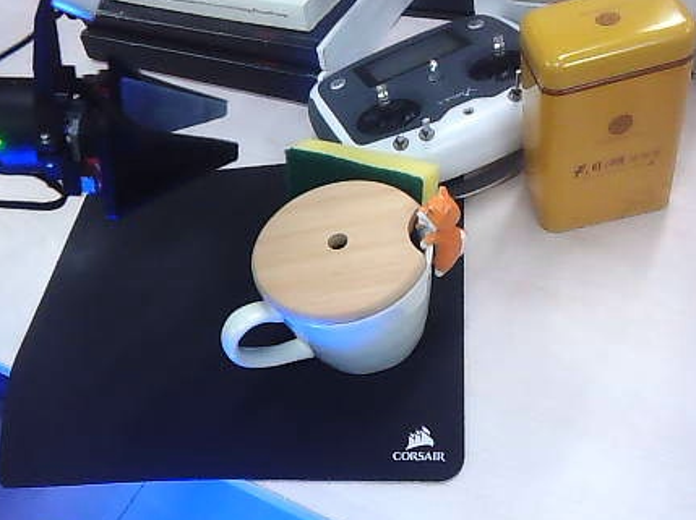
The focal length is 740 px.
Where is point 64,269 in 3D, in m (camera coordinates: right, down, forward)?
(-0.223, 0.008, 0.577)

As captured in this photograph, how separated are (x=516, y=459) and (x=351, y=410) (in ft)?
0.33

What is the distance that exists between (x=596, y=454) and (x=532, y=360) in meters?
0.07

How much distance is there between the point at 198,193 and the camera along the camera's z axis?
601 millimetres

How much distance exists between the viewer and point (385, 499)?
40.4 cm

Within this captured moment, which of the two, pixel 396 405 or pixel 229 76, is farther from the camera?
pixel 229 76

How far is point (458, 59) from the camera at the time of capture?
0.56 metres

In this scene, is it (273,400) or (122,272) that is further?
(122,272)

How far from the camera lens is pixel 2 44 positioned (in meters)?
0.84

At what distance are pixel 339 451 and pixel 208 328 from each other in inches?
5.49

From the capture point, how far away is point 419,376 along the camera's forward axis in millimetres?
447

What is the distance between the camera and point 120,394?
486mm

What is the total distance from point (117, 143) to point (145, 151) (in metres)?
0.02

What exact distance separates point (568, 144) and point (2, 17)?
72.7cm

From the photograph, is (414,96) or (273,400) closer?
(273,400)

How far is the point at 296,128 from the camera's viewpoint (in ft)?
2.08

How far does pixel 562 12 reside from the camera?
1.407 ft

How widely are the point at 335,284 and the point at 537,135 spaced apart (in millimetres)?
159

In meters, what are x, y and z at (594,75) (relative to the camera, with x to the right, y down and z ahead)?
(0.133, -0.099, 0.409)

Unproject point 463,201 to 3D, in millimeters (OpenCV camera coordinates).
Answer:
(83, -42, 538)

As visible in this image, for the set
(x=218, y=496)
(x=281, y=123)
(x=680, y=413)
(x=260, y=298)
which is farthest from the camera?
(x=218, y=496)

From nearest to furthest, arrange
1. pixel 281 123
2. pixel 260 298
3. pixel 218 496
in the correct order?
pixel 260 298 < pixel 281 123 < pixel 218 496

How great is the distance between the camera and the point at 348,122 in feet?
1.77
